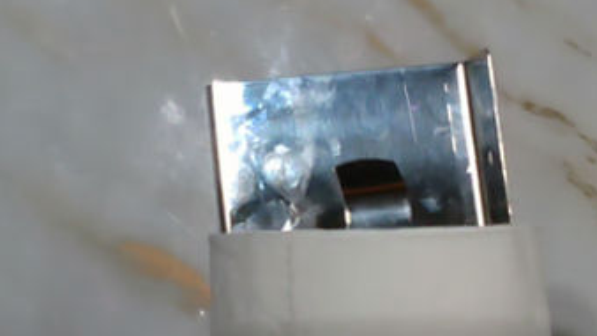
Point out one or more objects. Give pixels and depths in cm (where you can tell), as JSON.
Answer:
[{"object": "roll", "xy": [382, 297]}, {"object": "shiny metal shelf", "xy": [354, 138], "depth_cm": 29.4}]

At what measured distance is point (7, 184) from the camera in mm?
287

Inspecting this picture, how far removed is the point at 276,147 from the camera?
29.3 cm

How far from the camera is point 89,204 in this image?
0.947ft

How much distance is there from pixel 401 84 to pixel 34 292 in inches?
6.08

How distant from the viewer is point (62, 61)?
0.294 metres

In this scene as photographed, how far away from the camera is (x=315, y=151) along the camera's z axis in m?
0.293

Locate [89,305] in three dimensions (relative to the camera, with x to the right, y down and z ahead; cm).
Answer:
(-7.6, 5.0, 28.5)

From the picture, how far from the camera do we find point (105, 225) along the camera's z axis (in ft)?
0.946

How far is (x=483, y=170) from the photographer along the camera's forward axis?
0.298 meters

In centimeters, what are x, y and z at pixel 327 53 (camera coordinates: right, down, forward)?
(1.1, -4.2, 30.1)

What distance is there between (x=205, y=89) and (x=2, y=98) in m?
0.075

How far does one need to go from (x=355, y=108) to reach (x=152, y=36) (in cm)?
8.0

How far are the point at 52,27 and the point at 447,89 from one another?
0.486 feet

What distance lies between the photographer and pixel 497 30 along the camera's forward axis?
306 millimetres
